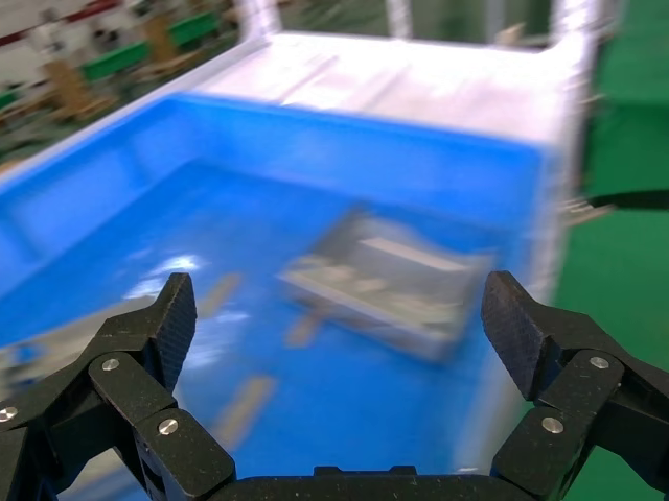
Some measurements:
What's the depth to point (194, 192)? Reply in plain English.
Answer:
The camera sees point (194, 192) at a depth of 0.409 m.
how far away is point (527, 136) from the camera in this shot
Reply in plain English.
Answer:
Point (527, 136) lies at roughly 0.439 m from the camera.
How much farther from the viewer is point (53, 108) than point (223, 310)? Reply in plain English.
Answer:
Point (53, 108) is farther from the camera than point (223, 310) by 2.808 m.
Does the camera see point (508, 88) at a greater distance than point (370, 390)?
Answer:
Yes.
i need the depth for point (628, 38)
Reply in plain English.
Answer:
Point (628, 38) lies at roughly 1.378 m from the camera.
